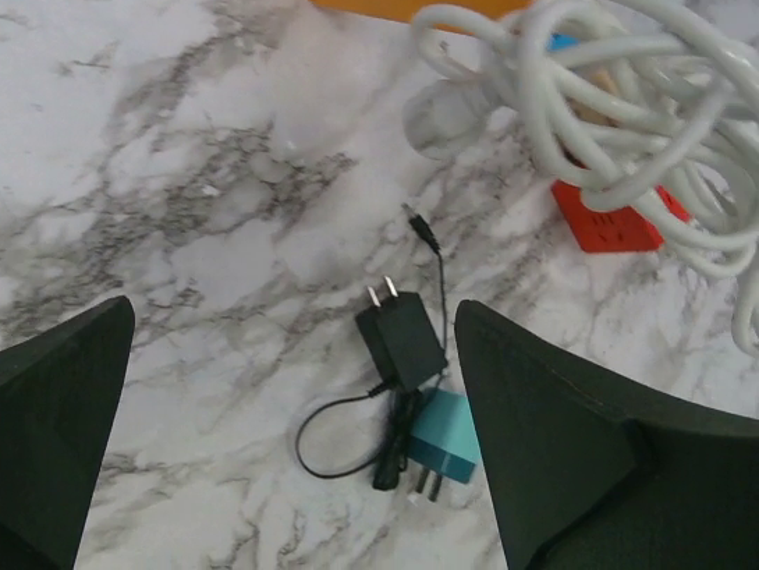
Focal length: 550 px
After applying np.flipud to the image, which would appear higher, the black adapter located at <394, 326> or the small teal adapter located at <444, 448>?
Answer:
the small teal adapter
With image rows numbered from the top starting at zero, is the row number of the black adapter located at <394, 326> larger than that of the small teal adapter located at <444, 448>?
Answer:
no
